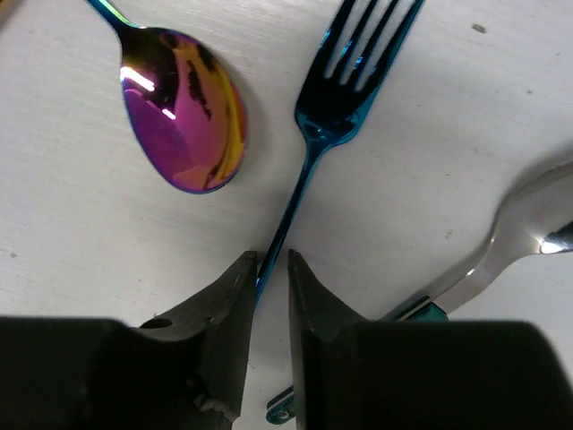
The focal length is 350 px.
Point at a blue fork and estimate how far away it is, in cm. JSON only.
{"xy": [331, 111], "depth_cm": 11.8}
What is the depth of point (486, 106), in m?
0.117
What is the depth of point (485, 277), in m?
0.147
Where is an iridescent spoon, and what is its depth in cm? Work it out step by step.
Location: (183, 105)
Edge pixels: (126, 104), (223, 69)
Size in pixels = sqrt((223 - 126)^2 + (104 - 69)^2) = 103 px
Actual size ≈ 3.1 cm
Distance = focal length * actual size / size in pixels = 350 * 3.1 / 103 = 10.5 cm
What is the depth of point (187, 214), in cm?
14.1
